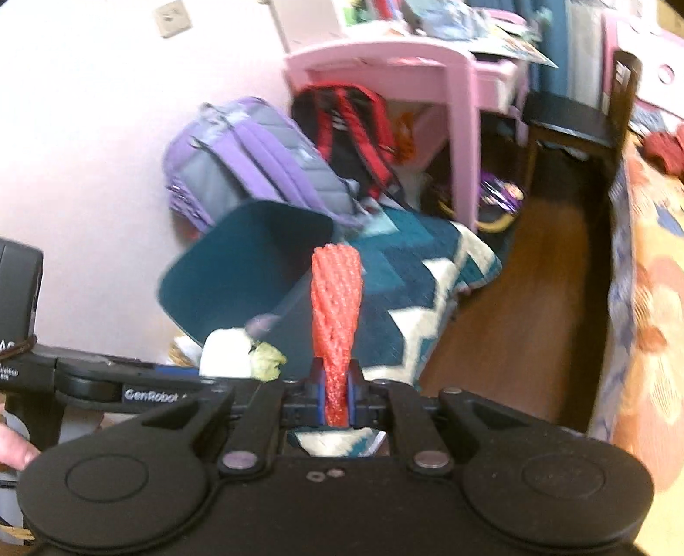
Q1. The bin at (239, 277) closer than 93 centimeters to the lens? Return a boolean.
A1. True

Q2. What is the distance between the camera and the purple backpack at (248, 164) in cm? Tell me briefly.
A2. The depth is 59.9 centimeters.

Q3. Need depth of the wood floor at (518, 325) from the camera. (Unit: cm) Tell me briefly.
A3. Estimated at 91.6 centimeters.

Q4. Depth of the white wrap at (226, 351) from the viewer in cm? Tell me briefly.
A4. 22.3 centimeters from the camera.

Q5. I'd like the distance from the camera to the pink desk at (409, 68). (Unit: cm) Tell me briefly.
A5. Depth: 59.5 centimeters.

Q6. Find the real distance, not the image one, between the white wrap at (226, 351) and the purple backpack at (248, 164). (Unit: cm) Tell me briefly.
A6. Around 47.9 centimeters, point to point.

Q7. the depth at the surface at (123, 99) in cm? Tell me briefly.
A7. The camera is 46.1 centimeters from the surface at (123, 99).

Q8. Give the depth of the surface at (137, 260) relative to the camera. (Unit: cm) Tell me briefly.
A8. It's 61.4 centimeters away.

